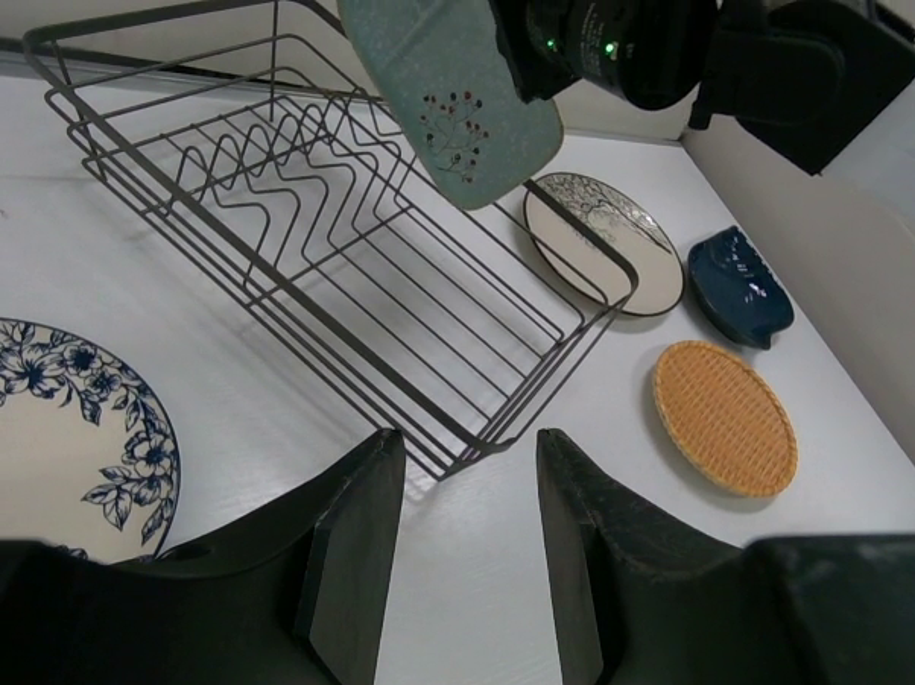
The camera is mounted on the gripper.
**Measure how far the plate at x=88, y=454 is from the gripper's fingertips. (in mm)**
317 mm

